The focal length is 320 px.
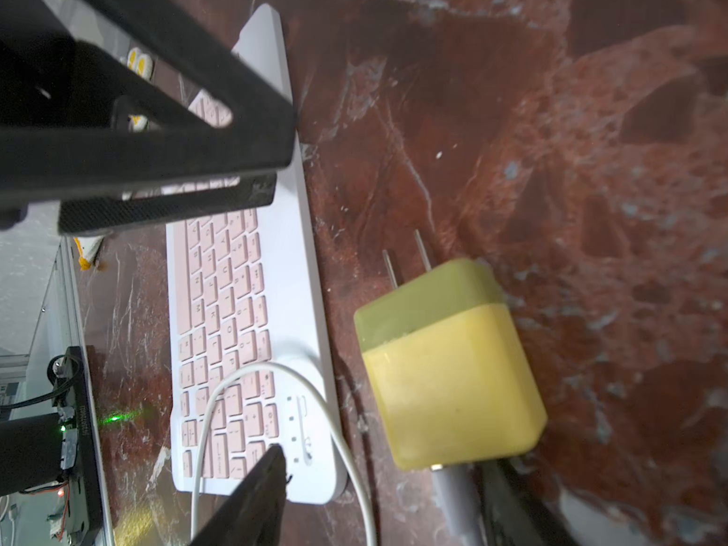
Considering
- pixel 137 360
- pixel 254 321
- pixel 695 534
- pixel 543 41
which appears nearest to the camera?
pixel 695 534

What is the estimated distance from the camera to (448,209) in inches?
4.35

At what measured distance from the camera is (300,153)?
0.166 metres

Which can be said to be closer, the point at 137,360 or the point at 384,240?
the point at 384,240

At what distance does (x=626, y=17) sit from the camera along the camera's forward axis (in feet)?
0.272

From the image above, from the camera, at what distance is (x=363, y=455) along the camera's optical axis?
0.406 feet

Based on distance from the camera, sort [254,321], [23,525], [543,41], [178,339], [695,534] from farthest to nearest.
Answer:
[23,525]
[178,339]
[254,321]
[543,41]
[695,534]

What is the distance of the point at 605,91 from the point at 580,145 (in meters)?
0.014

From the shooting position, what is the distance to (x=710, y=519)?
0.211 ft

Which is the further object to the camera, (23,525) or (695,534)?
(23,525)

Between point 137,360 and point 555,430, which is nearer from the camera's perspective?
point 555,430

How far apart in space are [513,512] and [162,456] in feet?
0.838

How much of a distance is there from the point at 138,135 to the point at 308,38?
0.454ft

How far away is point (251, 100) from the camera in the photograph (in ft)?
0.250

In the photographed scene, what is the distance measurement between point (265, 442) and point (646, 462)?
0.147 meters

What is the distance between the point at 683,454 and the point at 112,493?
0.397 meters

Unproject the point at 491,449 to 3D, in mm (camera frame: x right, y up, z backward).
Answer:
(31, -40, -74)

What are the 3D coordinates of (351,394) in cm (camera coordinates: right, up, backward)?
(-0.5, -4.7, -13.1)

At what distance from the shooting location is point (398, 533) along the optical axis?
0.111 m

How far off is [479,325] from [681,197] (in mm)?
56

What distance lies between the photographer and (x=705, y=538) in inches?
2.54

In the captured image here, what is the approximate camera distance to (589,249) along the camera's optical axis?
8.3 cm

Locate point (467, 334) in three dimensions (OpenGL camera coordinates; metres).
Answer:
(0.025, -0.014, -0.076)
